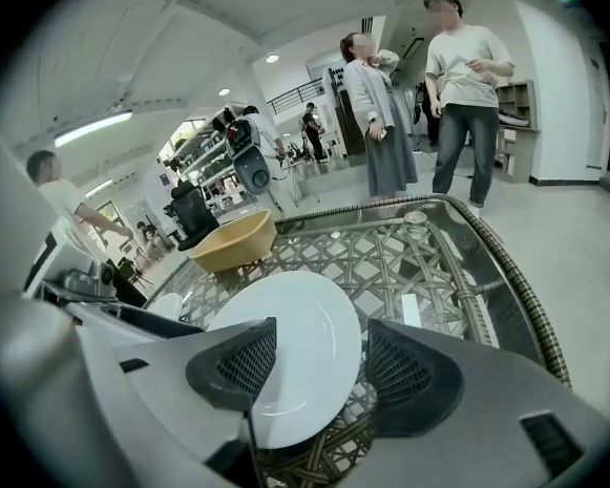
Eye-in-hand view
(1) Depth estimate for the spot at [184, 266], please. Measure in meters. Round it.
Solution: 0.39 meters.
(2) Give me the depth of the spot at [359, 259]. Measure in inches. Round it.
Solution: 7 inches.
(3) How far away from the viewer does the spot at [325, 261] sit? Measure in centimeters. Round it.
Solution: 20 centimeters.
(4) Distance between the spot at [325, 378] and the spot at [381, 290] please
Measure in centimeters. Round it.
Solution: 9 centimeters.
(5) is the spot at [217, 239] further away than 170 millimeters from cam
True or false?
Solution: True.
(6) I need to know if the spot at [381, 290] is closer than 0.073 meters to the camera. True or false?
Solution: False.
